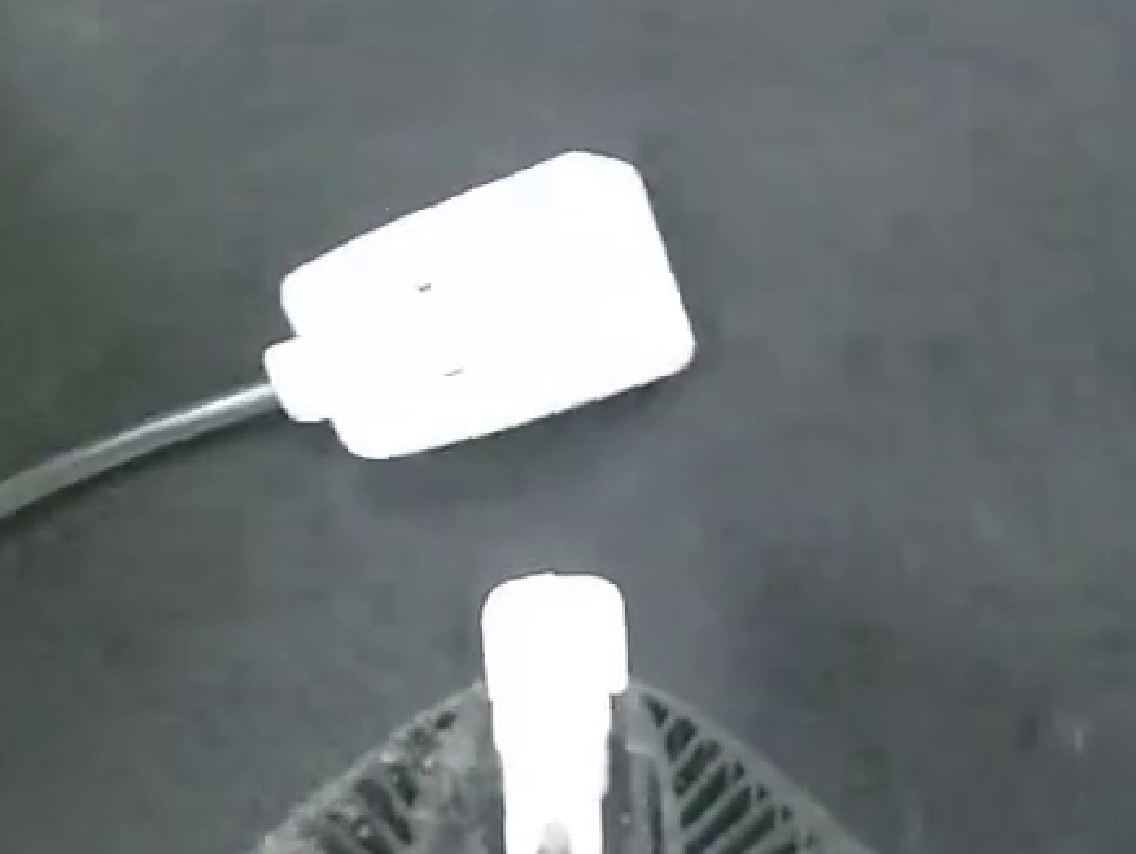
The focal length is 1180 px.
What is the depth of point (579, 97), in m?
0.18
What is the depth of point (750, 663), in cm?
19.3
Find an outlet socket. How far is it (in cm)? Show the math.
Position in the image: (488, 305)
Edges: (272, 387), (666, 246)
Apparent size = sqrt((666 - 272)^2 + (387 - 246)^2) = 418 px
True size: about 6.1 cm
Distance from the camera = focal length * true size / apparent size = 1180 * 6.1 / 418 = 17.2 cm
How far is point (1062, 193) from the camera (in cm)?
18.4
